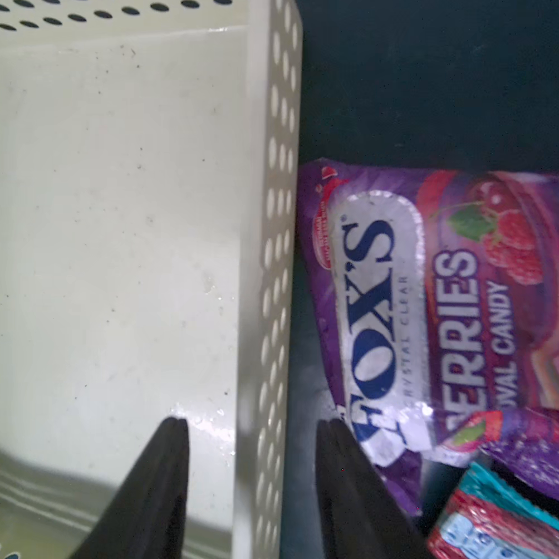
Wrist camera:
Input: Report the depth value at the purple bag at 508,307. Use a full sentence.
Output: The camera is separated from the purple bag at 508,307 by 4.4 in.
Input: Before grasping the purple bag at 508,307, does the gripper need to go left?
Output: Nope
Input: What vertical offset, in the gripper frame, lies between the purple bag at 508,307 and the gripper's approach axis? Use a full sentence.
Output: In the gripper's frame, the purple bag at 508,307 sits relative to its pointing line, up or down, at 0.7 in up.
